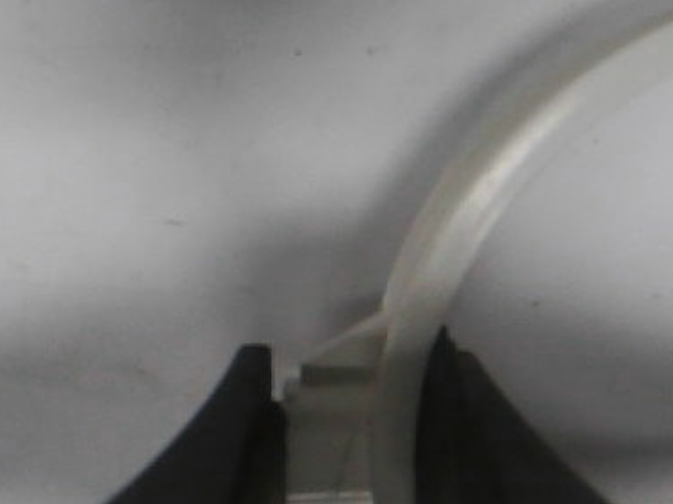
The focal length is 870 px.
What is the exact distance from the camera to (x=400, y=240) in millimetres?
134

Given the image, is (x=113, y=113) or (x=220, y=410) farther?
(x=113, y=113)

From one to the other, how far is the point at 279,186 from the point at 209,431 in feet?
0.143

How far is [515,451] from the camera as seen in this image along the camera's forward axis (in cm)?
9.3

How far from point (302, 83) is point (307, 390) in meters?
0.044

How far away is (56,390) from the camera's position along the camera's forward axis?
0.441 feet

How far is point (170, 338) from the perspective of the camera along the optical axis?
13.4 cm

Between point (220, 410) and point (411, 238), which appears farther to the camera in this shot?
point (411, 238)

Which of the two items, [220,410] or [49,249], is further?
[49,249]

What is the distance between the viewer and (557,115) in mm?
114

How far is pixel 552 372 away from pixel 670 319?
0.021 meters

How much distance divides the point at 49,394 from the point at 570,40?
0.094 m

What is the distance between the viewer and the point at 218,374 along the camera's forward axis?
0.137 m

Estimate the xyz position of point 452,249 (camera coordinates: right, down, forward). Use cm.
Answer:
(1.6, 0.0, 11.7)

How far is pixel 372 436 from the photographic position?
0.122 metres

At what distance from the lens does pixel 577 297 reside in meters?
0.141

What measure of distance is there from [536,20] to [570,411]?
64 mm

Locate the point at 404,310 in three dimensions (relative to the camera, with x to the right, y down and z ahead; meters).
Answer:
(0.009, 0.008, 0.119)

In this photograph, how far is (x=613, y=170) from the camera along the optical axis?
135mm

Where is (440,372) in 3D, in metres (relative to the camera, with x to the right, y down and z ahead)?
(0.014, 0.016, 0.116)

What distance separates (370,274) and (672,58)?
5.3cm
